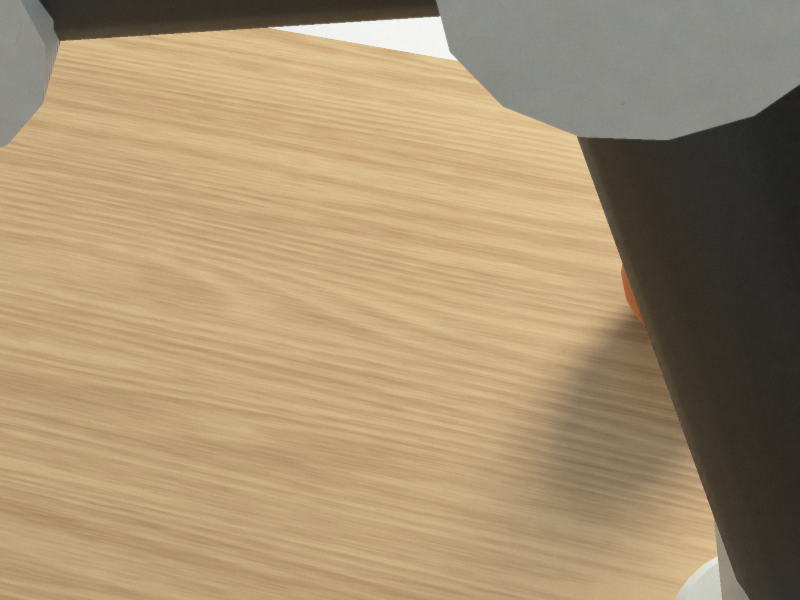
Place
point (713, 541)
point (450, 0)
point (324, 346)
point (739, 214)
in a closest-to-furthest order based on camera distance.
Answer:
1. point (450, 0)
2. point (739, 214)
3. point (713, 541)
4. point (324, 346)

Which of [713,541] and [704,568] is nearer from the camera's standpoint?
[704,568]

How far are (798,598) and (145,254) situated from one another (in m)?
0.420

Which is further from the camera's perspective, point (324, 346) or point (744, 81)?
point (324, 346)

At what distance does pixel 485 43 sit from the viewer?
0.946 ft

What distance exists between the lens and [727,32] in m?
0.283

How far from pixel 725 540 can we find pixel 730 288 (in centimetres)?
17.2

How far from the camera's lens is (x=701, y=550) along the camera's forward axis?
674 millimetres

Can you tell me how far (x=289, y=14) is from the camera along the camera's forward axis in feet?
1.055

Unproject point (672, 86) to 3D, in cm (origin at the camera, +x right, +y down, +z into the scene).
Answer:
(5.6, -4.4, 29.5)

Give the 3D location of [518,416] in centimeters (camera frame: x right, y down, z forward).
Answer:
(5.9, 5.8, 72.1)

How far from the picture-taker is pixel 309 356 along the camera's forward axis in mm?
745

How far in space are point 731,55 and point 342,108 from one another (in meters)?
0.583

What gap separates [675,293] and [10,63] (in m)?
0.176

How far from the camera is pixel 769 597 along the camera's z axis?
0.511 meters

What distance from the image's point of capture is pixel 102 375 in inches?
29.08

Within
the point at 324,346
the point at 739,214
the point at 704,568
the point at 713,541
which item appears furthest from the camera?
the point at 324,346

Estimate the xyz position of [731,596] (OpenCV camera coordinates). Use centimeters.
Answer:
(12.6, 11.3, 54.7)

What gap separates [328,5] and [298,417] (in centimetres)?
42.6

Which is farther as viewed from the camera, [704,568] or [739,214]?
[704,568]

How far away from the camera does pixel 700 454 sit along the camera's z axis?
1.485 ft

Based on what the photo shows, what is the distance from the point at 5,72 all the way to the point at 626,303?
482 millimetres

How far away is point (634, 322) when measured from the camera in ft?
2.486
